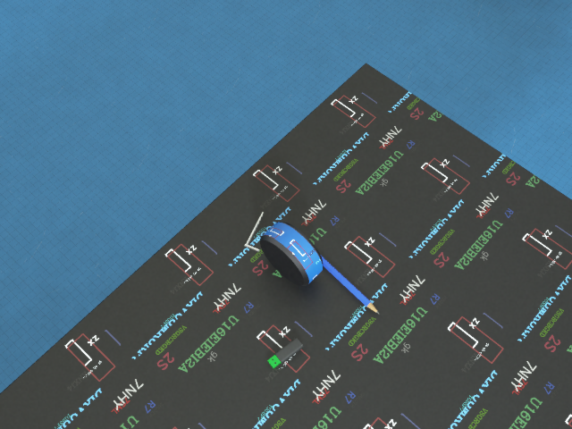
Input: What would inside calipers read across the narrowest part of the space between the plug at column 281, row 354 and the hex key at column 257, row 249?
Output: 5.2 in.
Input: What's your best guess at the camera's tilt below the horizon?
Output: 61°.
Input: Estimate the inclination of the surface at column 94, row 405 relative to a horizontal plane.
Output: 0°.
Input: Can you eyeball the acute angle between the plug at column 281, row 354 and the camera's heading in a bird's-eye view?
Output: 53°.
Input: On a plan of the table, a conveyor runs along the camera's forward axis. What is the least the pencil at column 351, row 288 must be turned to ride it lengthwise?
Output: 42°.
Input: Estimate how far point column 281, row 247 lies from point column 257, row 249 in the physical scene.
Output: 3.7 in.
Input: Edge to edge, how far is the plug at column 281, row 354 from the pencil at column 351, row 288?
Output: 3.7 in.
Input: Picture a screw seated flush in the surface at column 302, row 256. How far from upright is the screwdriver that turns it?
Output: 34°.
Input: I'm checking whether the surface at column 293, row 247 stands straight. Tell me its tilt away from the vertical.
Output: 78°.
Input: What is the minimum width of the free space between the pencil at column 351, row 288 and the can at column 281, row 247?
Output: 0.5 in.
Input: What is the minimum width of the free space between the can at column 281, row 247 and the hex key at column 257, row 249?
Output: 0.8 in.
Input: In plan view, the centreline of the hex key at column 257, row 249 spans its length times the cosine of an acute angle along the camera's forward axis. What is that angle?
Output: 25°.
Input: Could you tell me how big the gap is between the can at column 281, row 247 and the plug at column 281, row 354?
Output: 2.6 in.
